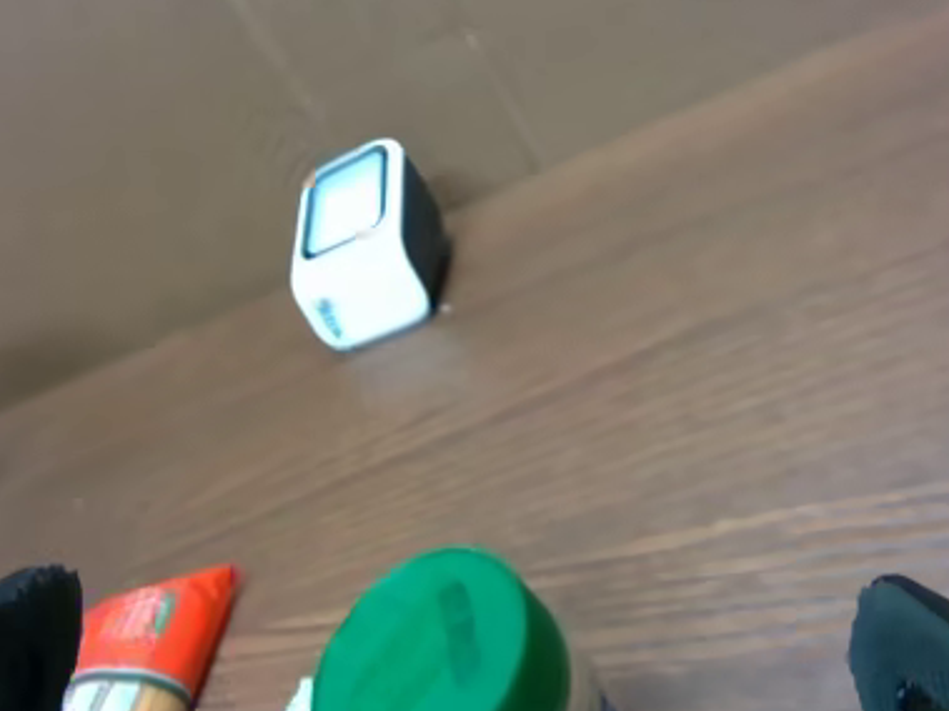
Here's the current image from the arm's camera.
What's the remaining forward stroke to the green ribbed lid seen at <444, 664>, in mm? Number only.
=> 76
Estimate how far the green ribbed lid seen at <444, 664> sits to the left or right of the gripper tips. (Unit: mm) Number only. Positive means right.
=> -6
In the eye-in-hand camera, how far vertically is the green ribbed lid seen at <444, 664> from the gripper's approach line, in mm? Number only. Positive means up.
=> -92
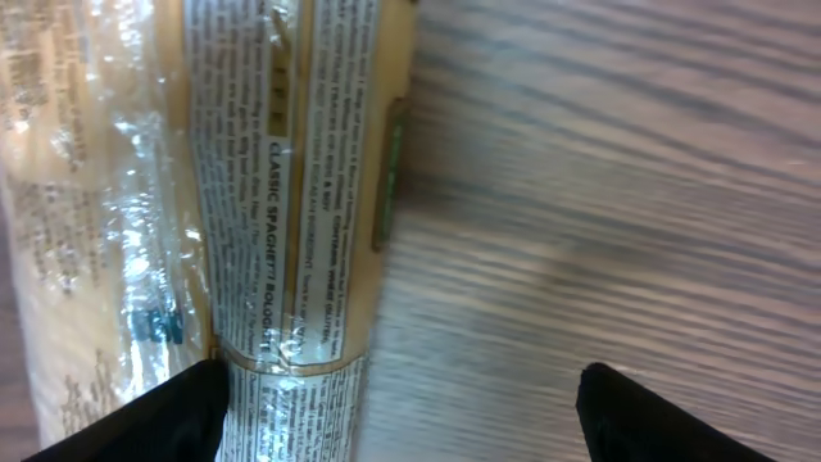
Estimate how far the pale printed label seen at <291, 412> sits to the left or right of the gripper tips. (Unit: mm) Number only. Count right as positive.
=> -26
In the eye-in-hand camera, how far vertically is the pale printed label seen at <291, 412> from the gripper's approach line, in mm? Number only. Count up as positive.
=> -7
